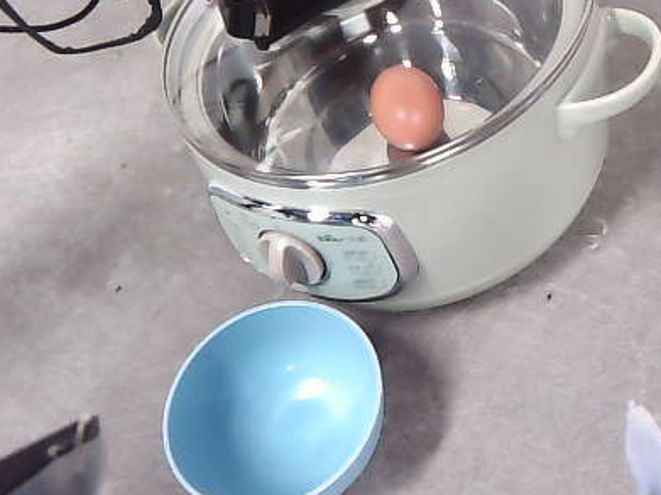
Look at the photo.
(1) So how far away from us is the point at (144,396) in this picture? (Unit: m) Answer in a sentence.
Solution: Looking through the camera, the point at (144,396) is about 0.487 m away.
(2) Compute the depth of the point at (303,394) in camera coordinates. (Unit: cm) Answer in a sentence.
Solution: Relative to the camera, the point at (303,394) sits at a depth of 44.1 cm.
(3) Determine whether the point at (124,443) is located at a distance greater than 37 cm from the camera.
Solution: yes
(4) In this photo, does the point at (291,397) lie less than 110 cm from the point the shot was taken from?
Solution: yes
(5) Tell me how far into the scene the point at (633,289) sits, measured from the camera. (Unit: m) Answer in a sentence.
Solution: From where the picture was taken, the point at (633,289) is about 0.426 m away.
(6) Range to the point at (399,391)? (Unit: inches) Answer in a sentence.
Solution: Looking through the camera, the point at (399,391) is about 17.1 in away.
